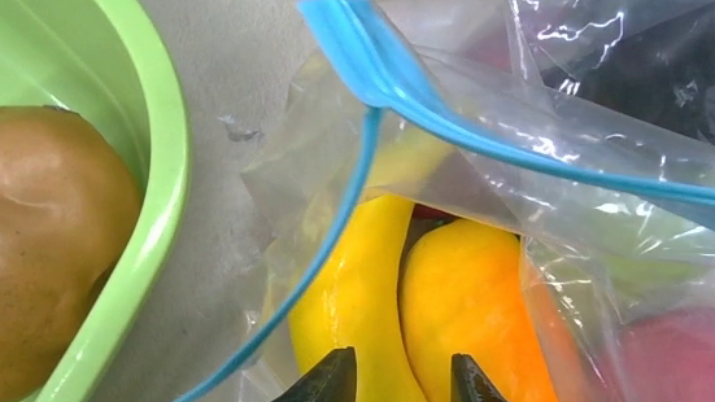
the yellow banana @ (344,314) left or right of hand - Left
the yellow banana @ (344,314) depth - 16.5 cm
